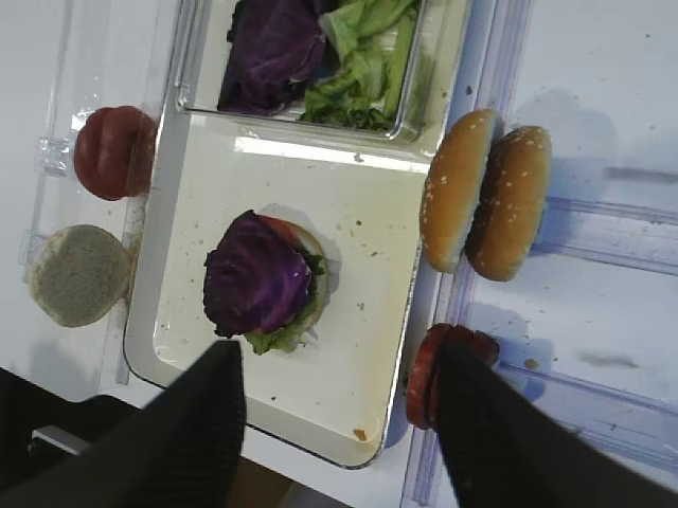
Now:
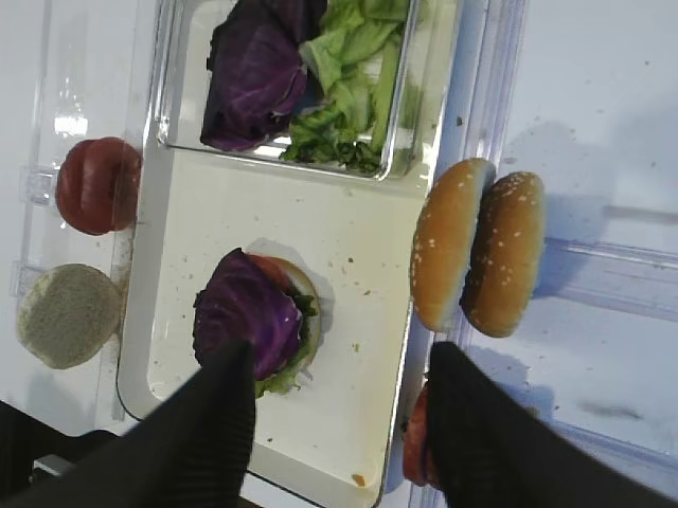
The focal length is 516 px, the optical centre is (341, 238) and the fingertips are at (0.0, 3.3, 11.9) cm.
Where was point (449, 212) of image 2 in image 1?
[461, 151]
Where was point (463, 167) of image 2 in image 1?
[475, 114]
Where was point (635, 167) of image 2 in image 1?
[635, 130]
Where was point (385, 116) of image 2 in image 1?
[398, 83]
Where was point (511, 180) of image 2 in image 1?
[519, 130]
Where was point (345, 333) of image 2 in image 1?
[351, 293]
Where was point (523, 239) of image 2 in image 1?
[530, 179]
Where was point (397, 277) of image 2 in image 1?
[404, 239]
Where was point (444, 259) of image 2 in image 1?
[455, 194]
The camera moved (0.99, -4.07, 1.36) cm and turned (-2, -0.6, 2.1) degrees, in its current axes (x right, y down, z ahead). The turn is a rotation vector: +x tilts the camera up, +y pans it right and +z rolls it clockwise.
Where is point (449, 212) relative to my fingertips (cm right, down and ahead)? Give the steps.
In image 1: (461, 151)
Lens distortion: small
Corrected for the turn = (461, 151) rotated by (2, 0.6, -2.1) degrees = (464, 128)
Disparity in y = 128 - 212 = -84 px
Pixels from centre = 128 - 238 = -110 px
Depth = (focal length × move down - pixels from centre × move ahead) / disparity = (516 × (-4.07) - (-110) × 1.36) / (-84) = (-2100.12 - (-149.6)) / (-84) = -1950.52 / (-84) = 23.2 cm
Right of the camera = (x - centre x) × depth / focal length = (449 - 341) × 23.2 / 516 = 4.9 cm
Down from the camera = (y - centre y) × depth / focal length = (212 - 238) × 23.2 / 516 = -1.2 cm
From the fingertips = (right, down, depth) - fingertips = (4.9, -1.2, 23.2) - (0.0, 3.3, 11.9) = (4.9, -4.5, 11.3) cm
Between the fingers? no
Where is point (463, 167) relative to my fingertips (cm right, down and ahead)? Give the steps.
In image 1: (475, 114)
Lens distortion: small
Corrected for the turn = (475, 114) rotated by (2, 0.6, -2.1) degrees = (477, 89)
Disparity in y = 89 - 167 = -78 px
Pixels from centre = 89 - 238 = -149 px
Depth = (focal length × move down - pixels from centre × move ahead) / disparity = (516 × (-4.07) - (-149) × 1.36) / (-78) = (-2100.12 - (-202.64)) / (-78) = -1897.48 / (-78) = 24.3 cm
Right of the camera = (x - centre x) × depth / focal length = (463 - 341) × 24.3 / 516 = 5.7 cm
Down from the camera = (y - centre y) × depth / focal length = (167 - 238) × 24.3 / 516 = -3.3 cm
From the fingertips = (right, down, depth) - fingertips = (5.7, -3.3, 24.3) - (0.0, 3.3, 11.9) = (5.7, -6.6, 12.4) cm
Between the fingers? no
